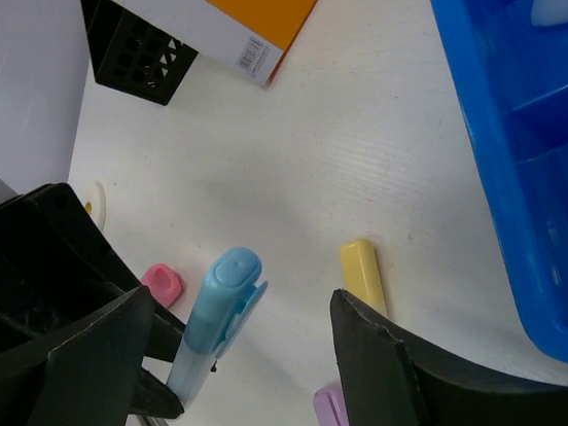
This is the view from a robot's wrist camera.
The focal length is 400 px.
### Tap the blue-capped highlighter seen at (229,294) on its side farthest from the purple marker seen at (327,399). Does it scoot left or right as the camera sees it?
right

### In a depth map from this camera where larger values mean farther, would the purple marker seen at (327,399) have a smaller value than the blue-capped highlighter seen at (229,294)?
no

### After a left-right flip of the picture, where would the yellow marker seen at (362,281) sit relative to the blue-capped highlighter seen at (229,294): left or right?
left

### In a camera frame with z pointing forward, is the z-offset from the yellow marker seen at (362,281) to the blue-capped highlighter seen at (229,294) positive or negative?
negative

